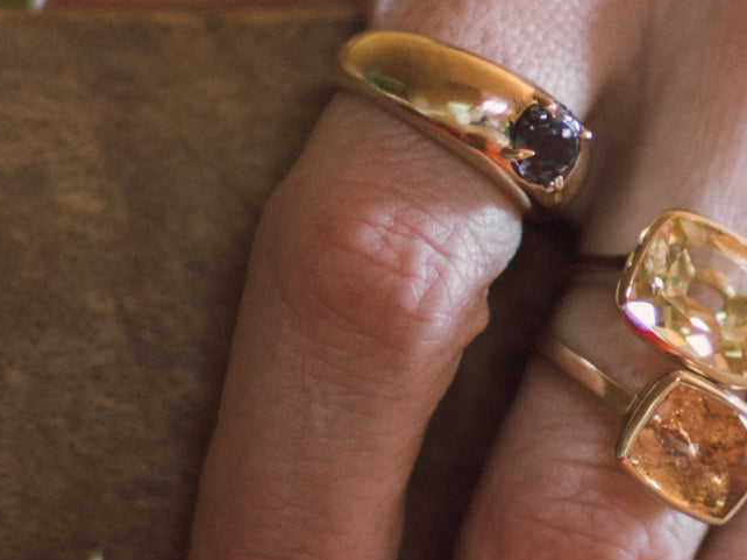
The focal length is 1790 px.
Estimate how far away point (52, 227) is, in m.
0.136
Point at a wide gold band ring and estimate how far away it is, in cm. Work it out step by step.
Pixel: (472, 111)
Edge pixels: (348, 40), (584, 172)
Apparent size = sqrt((584 - 348)**2 + (172 - 40)**2) = 270 px
Actual size ~ 2.0 cm
Distance = focal length * actual size / apparent size = 1790 * 2.0 / 270 = 13.3 cm
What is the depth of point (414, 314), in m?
0.132
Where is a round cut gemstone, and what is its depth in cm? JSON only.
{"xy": [546, 143], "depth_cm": 13.6}
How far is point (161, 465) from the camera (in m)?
0.140
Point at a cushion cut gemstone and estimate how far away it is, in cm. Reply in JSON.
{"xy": [712, 298], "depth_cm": 13.7}
